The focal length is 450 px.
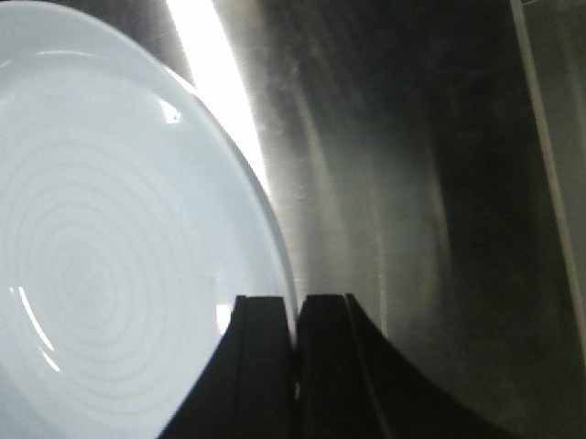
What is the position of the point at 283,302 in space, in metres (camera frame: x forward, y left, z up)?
(0.108, 0.002, -0.023)

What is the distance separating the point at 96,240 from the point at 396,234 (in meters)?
0.145

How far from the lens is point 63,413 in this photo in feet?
0.562

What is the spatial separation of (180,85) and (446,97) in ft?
0.471

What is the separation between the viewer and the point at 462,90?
8.92 inches

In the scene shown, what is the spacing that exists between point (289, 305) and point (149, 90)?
0.079 m

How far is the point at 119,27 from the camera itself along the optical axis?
31.4 cm

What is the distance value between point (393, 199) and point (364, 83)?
0.065m

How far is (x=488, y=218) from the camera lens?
0.221 m

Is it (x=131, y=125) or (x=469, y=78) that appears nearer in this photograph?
(x=131, y=125)

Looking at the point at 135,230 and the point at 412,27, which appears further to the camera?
the point at 412,27

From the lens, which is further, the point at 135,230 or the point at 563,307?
the point at 563,307

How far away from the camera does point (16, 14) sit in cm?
13.5

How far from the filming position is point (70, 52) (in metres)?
0.141

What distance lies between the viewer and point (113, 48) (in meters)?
0.134

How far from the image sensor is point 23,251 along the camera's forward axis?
17.3 centimetres

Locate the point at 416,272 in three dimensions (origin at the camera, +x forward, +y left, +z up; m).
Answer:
(0.235, -0.063, -0.035)

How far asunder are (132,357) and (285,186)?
128mm

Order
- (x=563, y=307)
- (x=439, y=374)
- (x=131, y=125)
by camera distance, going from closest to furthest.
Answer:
(x=131, y=125) → (x=563, y=307) → (x=439, y=374)

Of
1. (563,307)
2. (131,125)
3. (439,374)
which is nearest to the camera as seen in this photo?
(131,125)

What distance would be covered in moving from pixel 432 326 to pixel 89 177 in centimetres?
17.4

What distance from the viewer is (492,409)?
0.219 metres

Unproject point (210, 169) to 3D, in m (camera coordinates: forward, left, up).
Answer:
(0.135, 0.025, 0.010)
